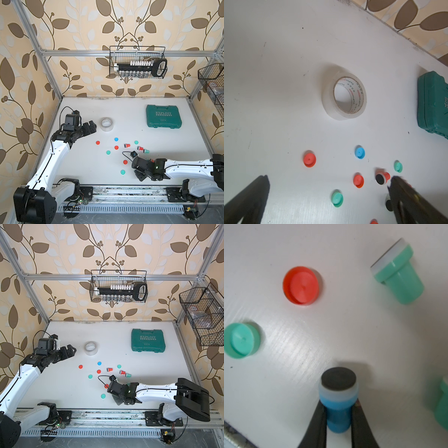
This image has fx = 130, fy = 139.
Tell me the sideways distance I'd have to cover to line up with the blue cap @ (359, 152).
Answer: right by 7.7 cm
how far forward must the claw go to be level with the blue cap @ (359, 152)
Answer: 17.5 cm
